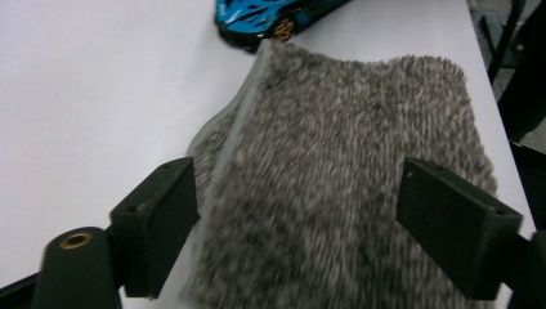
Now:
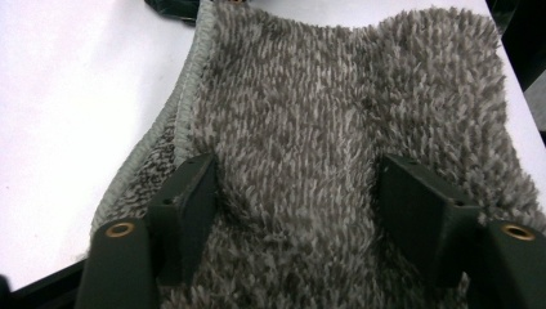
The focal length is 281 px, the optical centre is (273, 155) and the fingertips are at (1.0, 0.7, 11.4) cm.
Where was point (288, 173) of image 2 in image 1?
[313, 157]
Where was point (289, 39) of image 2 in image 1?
[320, 68]
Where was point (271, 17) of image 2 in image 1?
[308, 53]
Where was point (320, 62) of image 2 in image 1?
[341, 84]
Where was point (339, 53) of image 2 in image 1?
[355, 77]
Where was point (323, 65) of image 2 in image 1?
[343, 86]
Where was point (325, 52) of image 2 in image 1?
[345, 77]
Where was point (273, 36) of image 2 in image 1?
[309, 66]
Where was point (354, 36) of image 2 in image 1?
[367, 67]
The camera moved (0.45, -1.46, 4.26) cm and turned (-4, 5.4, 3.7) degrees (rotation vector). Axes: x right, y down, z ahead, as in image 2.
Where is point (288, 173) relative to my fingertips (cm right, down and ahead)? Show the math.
Match in image 1: (313, 157)
Lens distortion: small
Corrected for the turn = (313, 157) rotated by (4, -5.4, -3.7) degrees = (286, 136)
Disparity in y = 136 - 173 = -37 px
Pixels from centre = 136 - 155 = -19 px
Depth = (focal length * move down - pixels from centre * move ahead) / disparity = (281 * (-1.46) - (-19) * 4.26) / (-37) = (-410.26 - (-80.94)) / (-37) = -329.32 / (-37) = 8.9 cm
Right of the camera = (x - centre x) * depth / focal length = (288 - 273) * 8.9 / 281 = 0.5 cm
Down from the camera = (y - centre y) * depth / focal length = (173 - 155) * 8.9 / 281 = 0.6 cm
From the fingertips = (right, down, depth) - fingertips = (0.5, 0.6, 8.9) - (1.0, 0.7, 11.4) = (-0.5, -0.1, -2.5) cm
Between the fingers? yes
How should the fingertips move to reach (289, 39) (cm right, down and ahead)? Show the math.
Match in image 1: (320, 68)
Lens distortion: small
Corrected for the turn = (320, 68) rotated by (4, -5.4, -3.7) degrees = (288, 45)
Disparity in y = 45 - 39 = 6 px, too small to triangulate
Estimated depth ≈ 11.2 cm
Right of the camera = (x - centre x) * depth / focal length = (289 - 273) * 11.2 / 281 = 0.6 cm
Down from the camera = (y - centre y) * depth / focal length = (39 - 155) * 11.2 / 281 = -4.6 cm
From the fingertips = (right, down, depth) - fingertips = (0.6, -4.6, 11.2) - (1.0, 0.7, 11.4) = (-0.4, -5.3, -0.2) cm
Between the fingers? no
